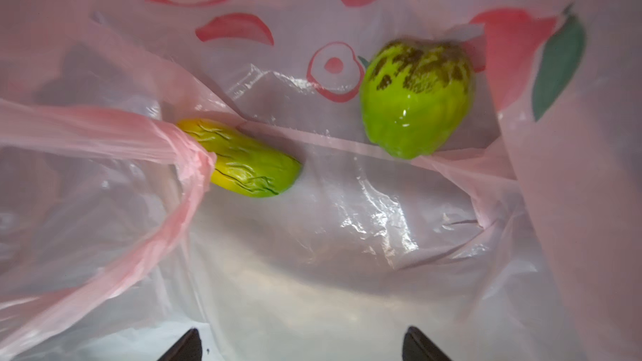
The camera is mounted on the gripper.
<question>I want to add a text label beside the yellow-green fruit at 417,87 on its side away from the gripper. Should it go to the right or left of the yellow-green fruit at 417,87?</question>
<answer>Right</answer>
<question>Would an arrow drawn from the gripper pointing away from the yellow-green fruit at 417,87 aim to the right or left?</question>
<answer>Left</answer>
